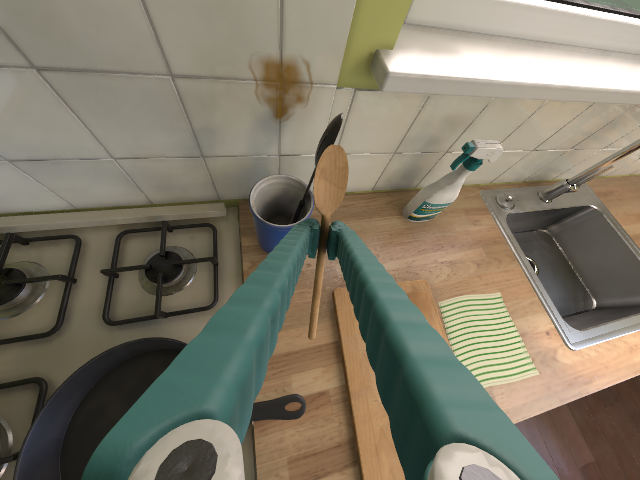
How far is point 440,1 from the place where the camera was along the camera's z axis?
376 mm

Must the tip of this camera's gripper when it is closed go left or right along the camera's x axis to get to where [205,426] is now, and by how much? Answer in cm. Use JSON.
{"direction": "left", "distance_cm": 2.7}

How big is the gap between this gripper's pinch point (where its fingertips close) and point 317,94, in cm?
25.9

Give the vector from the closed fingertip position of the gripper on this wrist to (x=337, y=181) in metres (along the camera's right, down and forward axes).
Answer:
(0.017, -0.070, -0.024)

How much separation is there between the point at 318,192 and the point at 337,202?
0.03 meters

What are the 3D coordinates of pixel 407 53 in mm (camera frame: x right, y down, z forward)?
(137, -292, 354)

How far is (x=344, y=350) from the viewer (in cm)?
47.1

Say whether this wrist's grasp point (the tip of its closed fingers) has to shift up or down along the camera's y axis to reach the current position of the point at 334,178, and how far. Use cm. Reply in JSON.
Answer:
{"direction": "up", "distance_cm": 7.2}

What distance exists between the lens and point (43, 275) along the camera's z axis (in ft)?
1.54

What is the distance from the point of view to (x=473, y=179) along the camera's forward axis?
753 mm

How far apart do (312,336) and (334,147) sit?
11.20 inches

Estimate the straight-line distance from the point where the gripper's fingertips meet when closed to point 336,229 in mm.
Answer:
33

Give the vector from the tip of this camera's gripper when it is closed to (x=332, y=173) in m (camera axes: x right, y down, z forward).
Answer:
(0.011, -0.077, -0.032)

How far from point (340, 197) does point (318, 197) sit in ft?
0.10

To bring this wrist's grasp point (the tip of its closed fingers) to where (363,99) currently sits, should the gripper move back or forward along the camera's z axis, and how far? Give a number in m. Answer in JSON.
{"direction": "forward", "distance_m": 0.108}

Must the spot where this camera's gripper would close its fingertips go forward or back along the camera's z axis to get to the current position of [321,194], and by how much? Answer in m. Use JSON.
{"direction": "back", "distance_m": 0.029}

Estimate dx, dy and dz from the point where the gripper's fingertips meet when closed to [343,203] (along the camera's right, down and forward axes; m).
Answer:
(0.064, -0.104, 0.354)

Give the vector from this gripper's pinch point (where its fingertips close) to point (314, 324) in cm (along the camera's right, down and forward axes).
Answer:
(-1.3, 13.5, 5.3)

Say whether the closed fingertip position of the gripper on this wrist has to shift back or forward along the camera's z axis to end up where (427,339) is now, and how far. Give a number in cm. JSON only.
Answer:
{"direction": "back", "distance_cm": 21.6}

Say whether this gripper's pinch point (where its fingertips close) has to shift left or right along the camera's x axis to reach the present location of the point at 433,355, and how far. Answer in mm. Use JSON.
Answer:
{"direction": "right", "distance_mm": 36}
